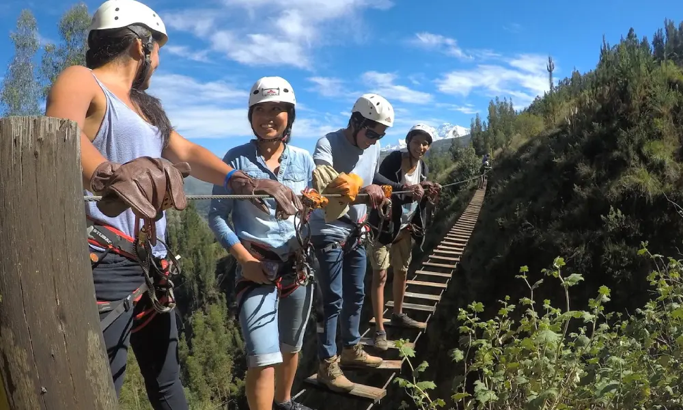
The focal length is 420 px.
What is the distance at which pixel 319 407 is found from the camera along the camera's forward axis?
9.26 m

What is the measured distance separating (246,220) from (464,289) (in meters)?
9.26

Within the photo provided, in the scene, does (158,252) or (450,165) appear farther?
(450,165)

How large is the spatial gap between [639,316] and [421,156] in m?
4.55

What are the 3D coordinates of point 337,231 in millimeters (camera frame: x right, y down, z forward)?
(-27, 192, 2965)

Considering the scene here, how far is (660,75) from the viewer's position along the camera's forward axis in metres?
9.88

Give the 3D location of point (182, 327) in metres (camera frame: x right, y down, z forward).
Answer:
(-0.74, 0.57, 1.93)

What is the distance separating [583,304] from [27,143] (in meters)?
8.89

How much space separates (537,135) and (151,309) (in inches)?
641

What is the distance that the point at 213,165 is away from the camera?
6.52 ft

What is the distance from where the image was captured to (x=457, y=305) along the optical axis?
401 inches

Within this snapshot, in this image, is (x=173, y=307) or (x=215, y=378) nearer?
(x=173, y=307)

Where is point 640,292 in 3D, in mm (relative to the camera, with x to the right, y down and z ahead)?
(5122, 1504, 7125)

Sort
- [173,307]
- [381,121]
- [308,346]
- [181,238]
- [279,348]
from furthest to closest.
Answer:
1. [181,238]
2. [308,346]
3. [381,121]
4. [279,348]
5. [173,307]

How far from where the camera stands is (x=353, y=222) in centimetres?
312

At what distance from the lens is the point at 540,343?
7.52 ft

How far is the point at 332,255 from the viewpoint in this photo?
2.90m

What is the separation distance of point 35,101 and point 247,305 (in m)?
18.8

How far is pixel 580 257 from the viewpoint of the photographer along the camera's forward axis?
27.1 ft

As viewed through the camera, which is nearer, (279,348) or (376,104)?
(279,348)

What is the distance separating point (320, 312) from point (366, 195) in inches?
35.2

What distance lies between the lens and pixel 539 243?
30.7 ft

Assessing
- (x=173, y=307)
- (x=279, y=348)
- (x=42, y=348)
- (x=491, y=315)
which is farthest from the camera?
(x=491, y=315)
